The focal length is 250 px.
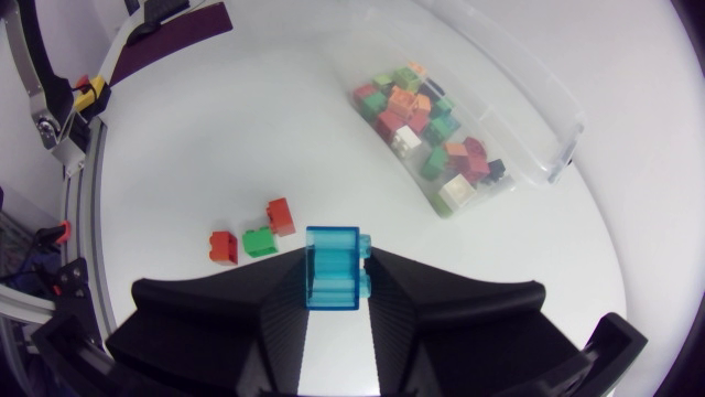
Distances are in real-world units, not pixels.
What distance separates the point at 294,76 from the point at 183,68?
24.7cm

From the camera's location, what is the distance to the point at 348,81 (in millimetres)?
396

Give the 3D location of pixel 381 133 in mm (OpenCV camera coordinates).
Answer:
(54, -71, 337)

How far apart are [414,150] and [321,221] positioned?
0.136 meters

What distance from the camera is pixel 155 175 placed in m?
0.287

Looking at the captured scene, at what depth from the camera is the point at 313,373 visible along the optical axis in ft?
0.677

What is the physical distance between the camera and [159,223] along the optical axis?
259mm

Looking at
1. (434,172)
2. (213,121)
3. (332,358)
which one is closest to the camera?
(332,358)

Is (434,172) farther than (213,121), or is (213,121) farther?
(213,121)

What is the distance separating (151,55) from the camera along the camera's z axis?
16.41 inches

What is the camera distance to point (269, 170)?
307mm

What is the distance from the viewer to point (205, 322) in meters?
0.037

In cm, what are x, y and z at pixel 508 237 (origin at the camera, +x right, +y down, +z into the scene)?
(23.5, 7.3, 29.4)

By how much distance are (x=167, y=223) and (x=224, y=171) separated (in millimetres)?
103

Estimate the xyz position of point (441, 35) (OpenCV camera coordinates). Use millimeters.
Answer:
(150, -228, 310)

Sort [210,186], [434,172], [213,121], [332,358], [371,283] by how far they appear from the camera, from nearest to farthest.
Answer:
[371,283] → [332,358] → [434,172] → [210,186] → [213,121]

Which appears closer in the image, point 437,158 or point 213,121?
point 437,158

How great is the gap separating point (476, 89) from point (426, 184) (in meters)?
0.165

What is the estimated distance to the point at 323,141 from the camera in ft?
1.093

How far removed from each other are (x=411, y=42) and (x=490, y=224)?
0.258 meters

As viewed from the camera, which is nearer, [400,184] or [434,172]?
[434,172]

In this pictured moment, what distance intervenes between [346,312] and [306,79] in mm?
349

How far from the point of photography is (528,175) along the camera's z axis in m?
0.137
